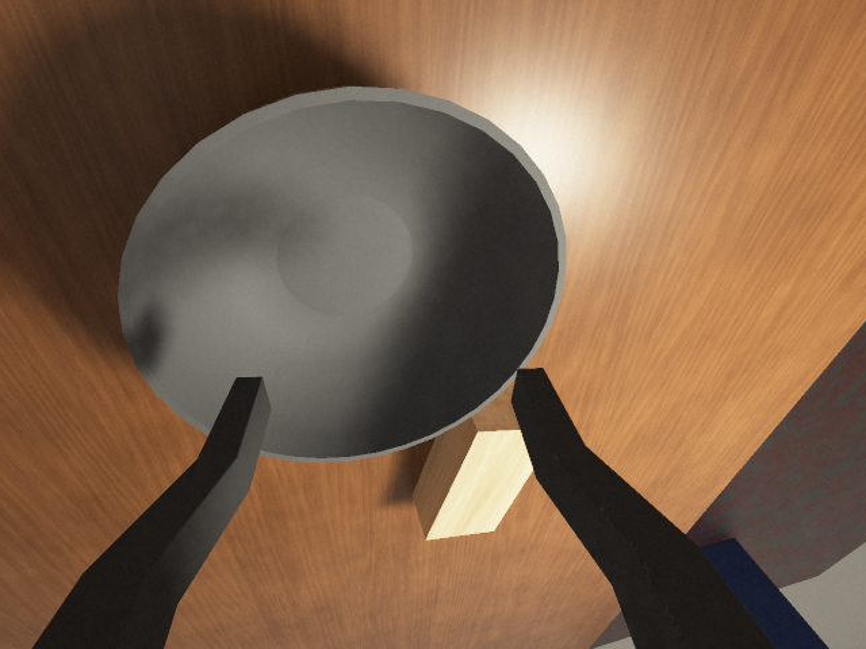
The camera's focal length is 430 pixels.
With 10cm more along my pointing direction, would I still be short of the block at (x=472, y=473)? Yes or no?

no

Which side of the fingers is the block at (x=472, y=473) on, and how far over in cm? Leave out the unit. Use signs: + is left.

-4.9

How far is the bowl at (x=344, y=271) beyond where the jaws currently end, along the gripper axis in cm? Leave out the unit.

7.2

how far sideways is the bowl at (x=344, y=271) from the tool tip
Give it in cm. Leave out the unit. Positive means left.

1.9

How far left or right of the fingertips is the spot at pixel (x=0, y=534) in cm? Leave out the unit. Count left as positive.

22.2

